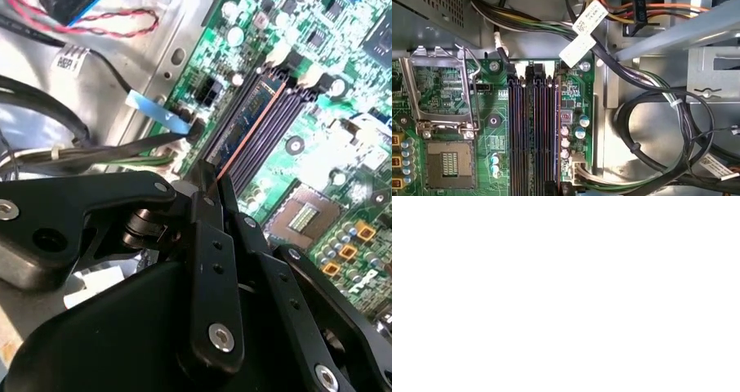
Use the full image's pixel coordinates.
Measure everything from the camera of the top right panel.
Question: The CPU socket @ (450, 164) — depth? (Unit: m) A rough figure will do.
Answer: 0.21 meters, roughly.

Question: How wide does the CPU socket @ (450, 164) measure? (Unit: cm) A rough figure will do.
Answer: Roughly 4 centimeters.

